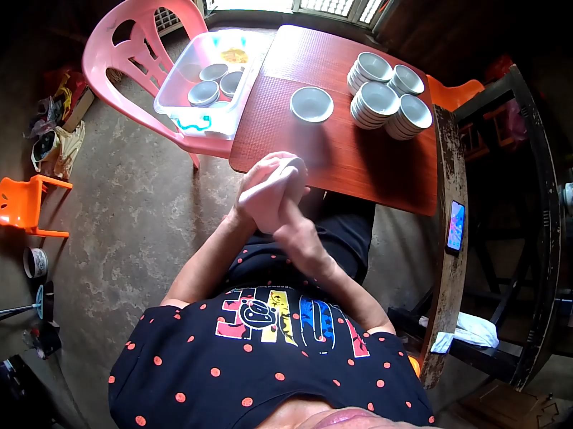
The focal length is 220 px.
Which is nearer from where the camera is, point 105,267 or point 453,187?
point 453,187

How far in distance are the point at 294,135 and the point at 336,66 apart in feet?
0.963

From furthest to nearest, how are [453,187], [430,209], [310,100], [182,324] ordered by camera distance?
[453,187], [430,209], [310,100], [182,324]

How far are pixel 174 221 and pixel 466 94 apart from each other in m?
1.757

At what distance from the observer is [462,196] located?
0.590m

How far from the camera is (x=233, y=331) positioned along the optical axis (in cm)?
22.5

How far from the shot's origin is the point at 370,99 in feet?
1.405

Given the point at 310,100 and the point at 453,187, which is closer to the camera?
the point at 310,100

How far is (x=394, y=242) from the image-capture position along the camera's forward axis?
1092mm

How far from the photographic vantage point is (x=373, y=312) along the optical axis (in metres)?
0.360

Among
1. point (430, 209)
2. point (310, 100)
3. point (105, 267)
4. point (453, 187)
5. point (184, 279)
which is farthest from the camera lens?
point (105, 267)

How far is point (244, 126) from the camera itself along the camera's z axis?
50.8 centimetres

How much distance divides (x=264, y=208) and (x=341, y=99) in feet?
1.438

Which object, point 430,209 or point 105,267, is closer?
point 430,209

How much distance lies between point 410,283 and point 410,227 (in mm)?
316

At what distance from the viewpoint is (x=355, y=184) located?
1.677 feet

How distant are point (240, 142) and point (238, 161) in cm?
4.9

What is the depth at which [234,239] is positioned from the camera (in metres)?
0.344

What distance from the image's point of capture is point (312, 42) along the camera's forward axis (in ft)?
1.819

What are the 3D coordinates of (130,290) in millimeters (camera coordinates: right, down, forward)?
(-841, 404, 909)

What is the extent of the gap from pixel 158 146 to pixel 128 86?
60.8 centimetres

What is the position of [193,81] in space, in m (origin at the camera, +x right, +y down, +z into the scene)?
(-0.309, -0.427, 0.572)

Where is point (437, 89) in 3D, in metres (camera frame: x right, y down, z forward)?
(0.889, -0.752, 0.925)
